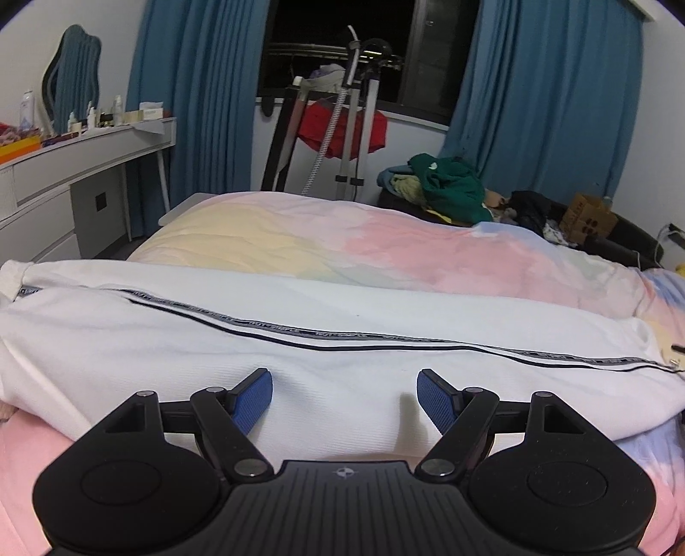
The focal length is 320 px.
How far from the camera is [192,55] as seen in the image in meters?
1.321

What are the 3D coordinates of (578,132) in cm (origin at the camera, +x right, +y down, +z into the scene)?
(148.2, -104.0, 140.9)

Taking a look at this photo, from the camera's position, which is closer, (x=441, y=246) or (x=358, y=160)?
(x=441, y=246)

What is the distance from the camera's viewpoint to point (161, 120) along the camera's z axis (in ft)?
4.298

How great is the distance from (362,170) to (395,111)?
2.436ft

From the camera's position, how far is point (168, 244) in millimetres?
450

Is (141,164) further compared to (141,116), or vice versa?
(141,164)

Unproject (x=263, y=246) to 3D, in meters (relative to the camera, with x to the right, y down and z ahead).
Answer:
(-0.120, -0.077, 0.472)

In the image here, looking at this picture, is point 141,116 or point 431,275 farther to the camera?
point 141,116

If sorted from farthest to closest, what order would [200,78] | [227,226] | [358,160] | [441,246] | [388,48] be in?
[200,78], [358,160], [388,48], [441,246], [227,226]

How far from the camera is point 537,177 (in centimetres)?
161.4

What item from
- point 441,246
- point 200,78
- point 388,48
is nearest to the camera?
point 441,246

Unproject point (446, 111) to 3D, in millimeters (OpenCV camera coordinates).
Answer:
(640, -1145, 1661)

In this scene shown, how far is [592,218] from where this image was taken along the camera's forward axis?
1.471 m

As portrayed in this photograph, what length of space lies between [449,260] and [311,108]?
1101 millimetres

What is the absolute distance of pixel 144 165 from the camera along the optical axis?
1.591 m

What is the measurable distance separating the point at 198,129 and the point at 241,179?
0.429 m

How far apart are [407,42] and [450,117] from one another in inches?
21.59

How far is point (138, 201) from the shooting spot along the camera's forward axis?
1711 mm

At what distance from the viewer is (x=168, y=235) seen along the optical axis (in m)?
0.487

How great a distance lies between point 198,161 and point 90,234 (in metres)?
0.789

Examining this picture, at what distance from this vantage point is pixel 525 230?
0.670m

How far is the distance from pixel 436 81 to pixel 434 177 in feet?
2.569
